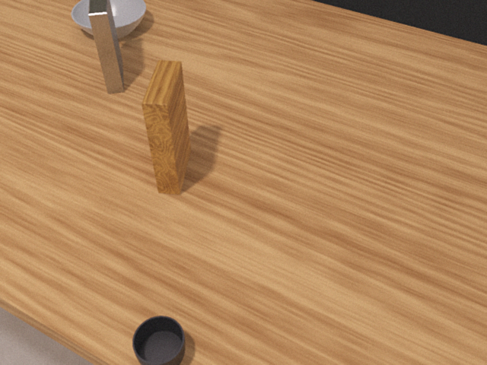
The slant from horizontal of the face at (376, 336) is 0 degrees.
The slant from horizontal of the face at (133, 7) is 52 degrees.
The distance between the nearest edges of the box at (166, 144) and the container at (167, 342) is 14cm.
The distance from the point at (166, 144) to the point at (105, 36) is 18cm.
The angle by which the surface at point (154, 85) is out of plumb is 90 degrees.
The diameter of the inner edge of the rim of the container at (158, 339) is 3cm.
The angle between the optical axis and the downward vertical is 43 degrees.
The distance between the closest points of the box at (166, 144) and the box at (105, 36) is 12cm.
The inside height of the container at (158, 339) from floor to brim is 2cm.
